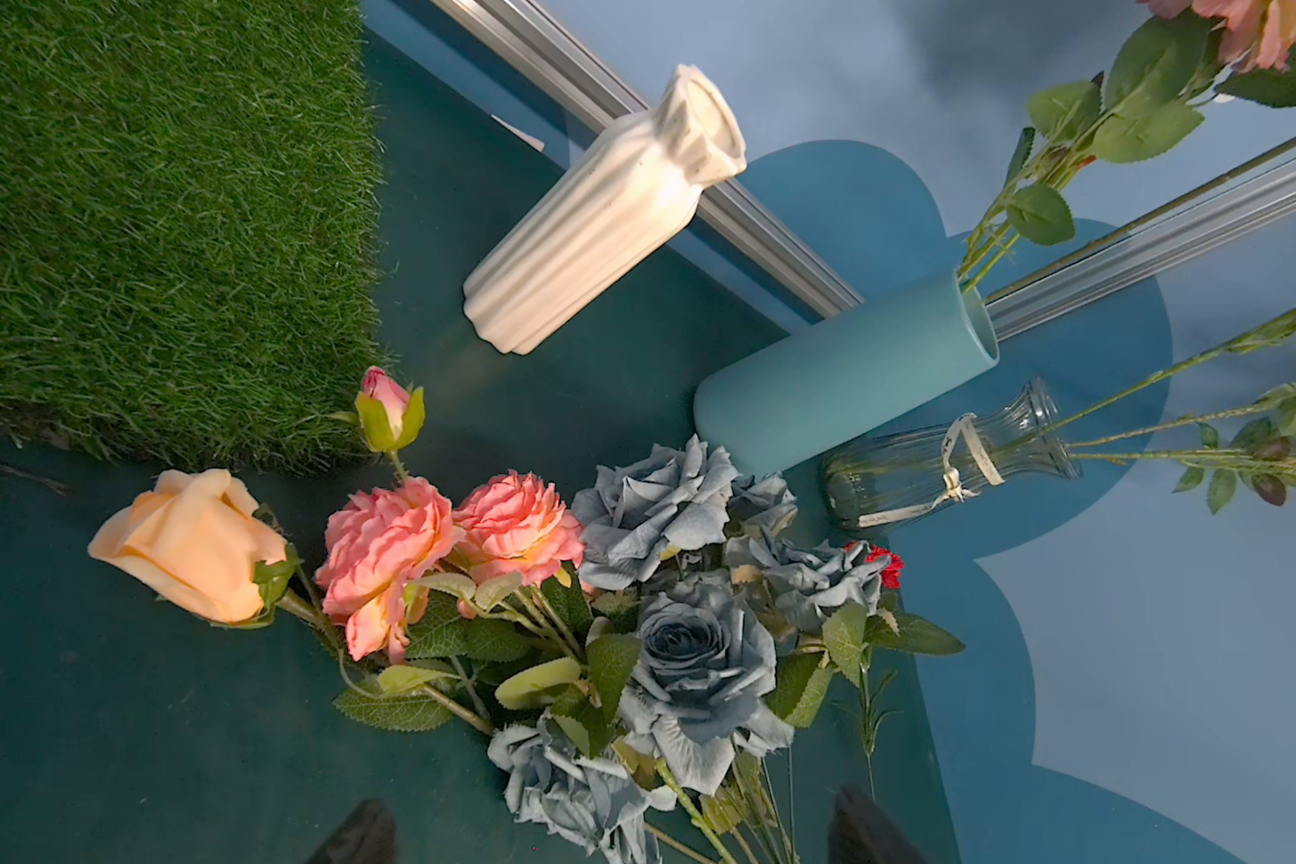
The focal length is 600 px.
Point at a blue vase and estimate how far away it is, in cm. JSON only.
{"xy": [833, 381], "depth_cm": 42.5}
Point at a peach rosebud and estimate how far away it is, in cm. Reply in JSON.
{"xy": [186, 541], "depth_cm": 19.8}
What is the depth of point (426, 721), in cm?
27.4
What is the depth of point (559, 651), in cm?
28.4
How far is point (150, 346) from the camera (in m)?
0.232
